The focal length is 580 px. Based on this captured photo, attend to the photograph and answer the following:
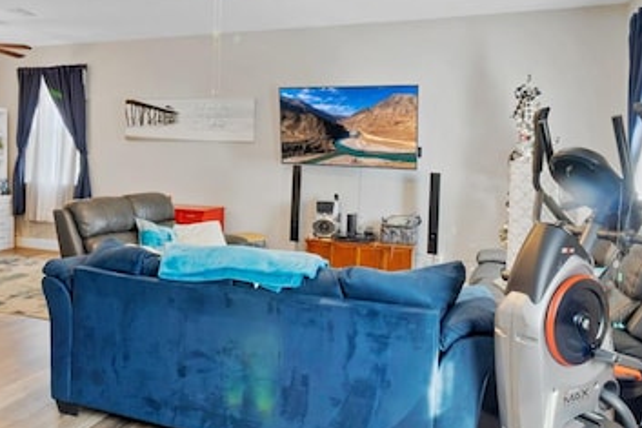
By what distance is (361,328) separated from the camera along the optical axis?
7.52 feet

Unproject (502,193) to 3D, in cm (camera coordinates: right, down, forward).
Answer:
(164, -20, 569)

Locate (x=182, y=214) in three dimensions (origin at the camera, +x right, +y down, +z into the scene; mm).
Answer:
(-1472, -2, 5984)

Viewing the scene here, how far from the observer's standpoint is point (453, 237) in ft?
19.1

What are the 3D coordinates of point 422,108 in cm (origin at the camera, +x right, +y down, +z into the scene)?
(95, -103, 576)

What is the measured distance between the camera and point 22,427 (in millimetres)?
2586

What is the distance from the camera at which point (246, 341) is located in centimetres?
243

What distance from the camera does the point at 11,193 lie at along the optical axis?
705 centimetres

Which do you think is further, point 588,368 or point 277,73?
point 277,73

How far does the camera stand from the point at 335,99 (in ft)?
19.3

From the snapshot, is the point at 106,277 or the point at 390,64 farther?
the point at 390,64

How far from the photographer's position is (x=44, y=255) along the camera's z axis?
681 cm

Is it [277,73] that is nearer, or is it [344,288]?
[344,288]

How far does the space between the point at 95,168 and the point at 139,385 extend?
4923 mm

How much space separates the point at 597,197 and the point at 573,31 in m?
3.71

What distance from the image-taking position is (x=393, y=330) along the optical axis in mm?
2258

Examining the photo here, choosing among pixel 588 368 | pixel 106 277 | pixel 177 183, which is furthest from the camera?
pixel 177 183

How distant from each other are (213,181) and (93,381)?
13.0 feet

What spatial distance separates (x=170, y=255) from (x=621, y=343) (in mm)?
2332

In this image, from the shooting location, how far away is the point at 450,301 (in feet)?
7.55

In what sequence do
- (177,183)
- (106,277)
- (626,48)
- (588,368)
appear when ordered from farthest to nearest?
1. (177,183)
2. (626,48)
3. (106,277)
4. (588,368)

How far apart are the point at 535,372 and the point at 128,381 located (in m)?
1.69

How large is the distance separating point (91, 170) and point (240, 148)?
2.06m
